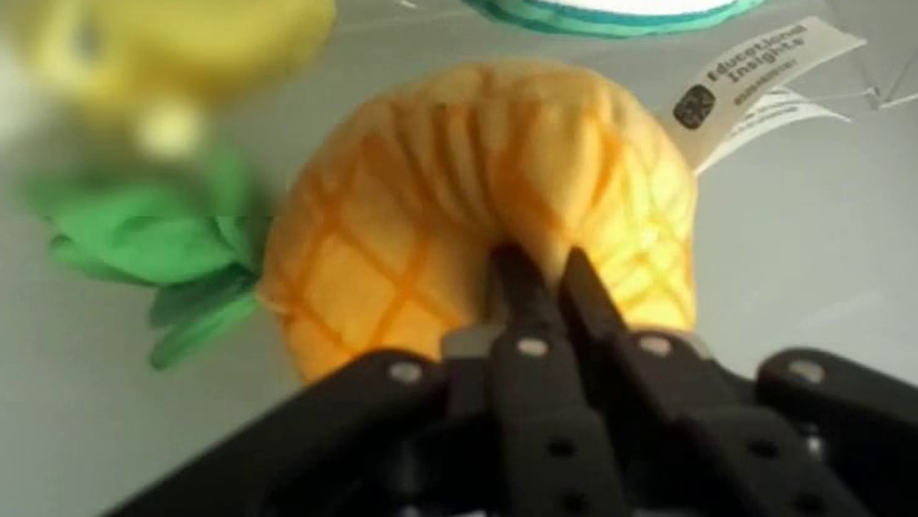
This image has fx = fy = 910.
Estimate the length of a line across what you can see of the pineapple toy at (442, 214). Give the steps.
Physical size ≈ 12.2 cm
Edges: (146, 256), (693, 180)
Size in pixels = √((693 - 146)² + (256 - 180)²) = 552 px
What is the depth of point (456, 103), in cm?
17.0
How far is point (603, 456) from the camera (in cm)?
9.6
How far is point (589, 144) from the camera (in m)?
0.161
